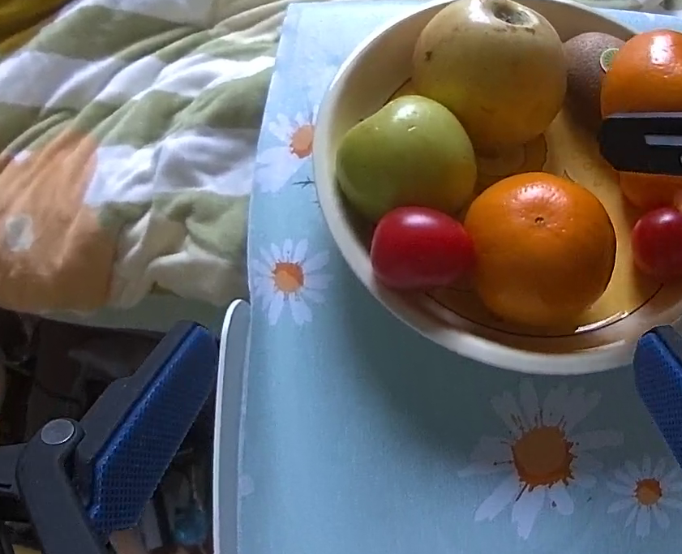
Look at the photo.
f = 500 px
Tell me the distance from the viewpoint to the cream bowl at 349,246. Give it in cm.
about 18.5 cm
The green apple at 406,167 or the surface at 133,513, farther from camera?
the green apple at 406,167
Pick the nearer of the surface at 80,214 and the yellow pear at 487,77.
the yellow pear at 487,77
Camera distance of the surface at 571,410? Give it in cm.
about 18.7 cm
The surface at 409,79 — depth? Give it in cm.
about 23.8 cm
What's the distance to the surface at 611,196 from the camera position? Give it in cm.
about 20.9 cm
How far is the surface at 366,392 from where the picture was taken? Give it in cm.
about 20.1 cm
